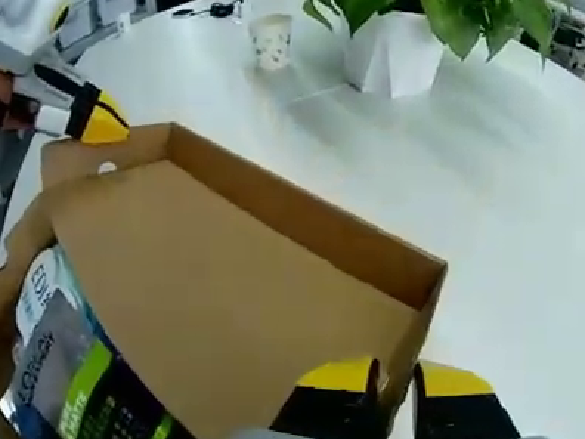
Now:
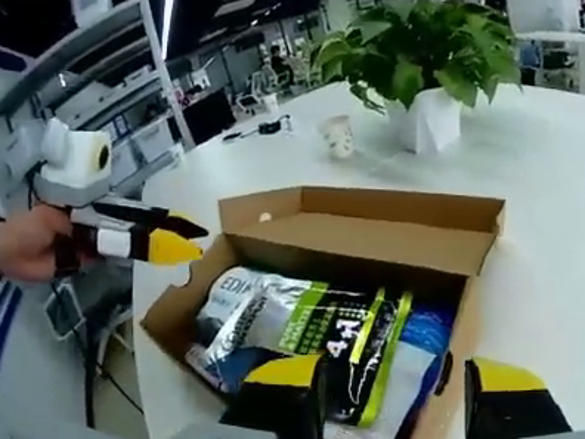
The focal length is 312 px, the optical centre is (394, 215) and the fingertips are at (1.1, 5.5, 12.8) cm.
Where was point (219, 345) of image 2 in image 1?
[16, 387]
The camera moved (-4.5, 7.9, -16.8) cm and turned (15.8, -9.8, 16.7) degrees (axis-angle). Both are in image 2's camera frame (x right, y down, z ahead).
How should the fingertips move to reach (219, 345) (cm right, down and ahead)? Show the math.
Same point in image 1: (16, 387)
Lens distortion: too large to triangulate
Depth by eye ≈ 21.7 cm
Right of the camera ≈ -14.8 cm
Down from the camera ≈ 10.9 cm
From the fingertips = (right, down, depth) - fingertips = (-14.8, 10.9, 21.7) - (1.1, 5.5, 12.8) = (-15.9, 5.4, 8.9) cm
Between the fingers? no
